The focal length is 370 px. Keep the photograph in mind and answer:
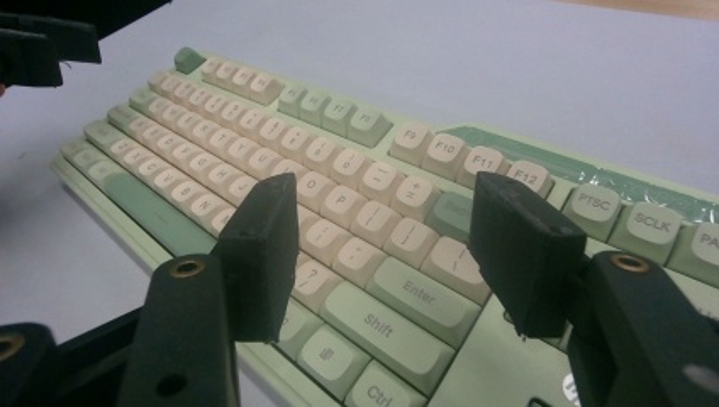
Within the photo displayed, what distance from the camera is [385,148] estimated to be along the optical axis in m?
0.192

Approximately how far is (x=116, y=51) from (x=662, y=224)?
1.647 ft

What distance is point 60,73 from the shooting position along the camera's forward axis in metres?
0.201

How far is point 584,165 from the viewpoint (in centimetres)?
15.8

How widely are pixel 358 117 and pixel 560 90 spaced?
0.140 meters

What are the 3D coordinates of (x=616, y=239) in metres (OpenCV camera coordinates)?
(0.094, 0.013, 0.133)

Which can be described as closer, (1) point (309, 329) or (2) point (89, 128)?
(1) point (309, 329)

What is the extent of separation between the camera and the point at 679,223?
126mm

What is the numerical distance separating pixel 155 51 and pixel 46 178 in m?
0.184

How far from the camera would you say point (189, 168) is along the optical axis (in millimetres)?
211

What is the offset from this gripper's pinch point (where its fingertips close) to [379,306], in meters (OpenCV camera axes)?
(-0.001, 0.032, 0.027)

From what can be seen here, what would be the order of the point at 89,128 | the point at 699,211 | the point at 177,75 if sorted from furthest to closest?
the point at 177,75
the point at 89,128
the point at 699,211

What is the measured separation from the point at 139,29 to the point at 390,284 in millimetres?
470

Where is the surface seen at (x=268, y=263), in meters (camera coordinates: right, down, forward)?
(-0.019, 0.012, 0.076)

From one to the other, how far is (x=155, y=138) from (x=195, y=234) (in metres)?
0.092

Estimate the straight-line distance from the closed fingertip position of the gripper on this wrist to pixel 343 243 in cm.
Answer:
5.0

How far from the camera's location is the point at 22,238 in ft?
0.789

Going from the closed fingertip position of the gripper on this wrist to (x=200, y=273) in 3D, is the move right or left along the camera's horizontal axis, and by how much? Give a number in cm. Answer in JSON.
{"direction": "left", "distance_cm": 3.9}

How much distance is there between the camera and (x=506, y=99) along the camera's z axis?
0.793ft

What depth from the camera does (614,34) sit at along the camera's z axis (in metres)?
0.262

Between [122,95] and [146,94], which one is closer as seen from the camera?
[146,94]

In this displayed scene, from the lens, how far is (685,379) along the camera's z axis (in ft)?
0.155

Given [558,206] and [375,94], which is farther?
[375,94]

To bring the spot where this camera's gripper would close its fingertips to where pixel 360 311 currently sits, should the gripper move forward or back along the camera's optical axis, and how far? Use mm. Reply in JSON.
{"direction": "forward", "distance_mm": 26}

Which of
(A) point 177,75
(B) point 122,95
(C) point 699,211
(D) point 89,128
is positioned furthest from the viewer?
(B) point 122,95

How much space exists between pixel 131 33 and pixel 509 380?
522 millimetres

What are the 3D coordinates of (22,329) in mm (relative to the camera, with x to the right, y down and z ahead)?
(-53, 20, 58)
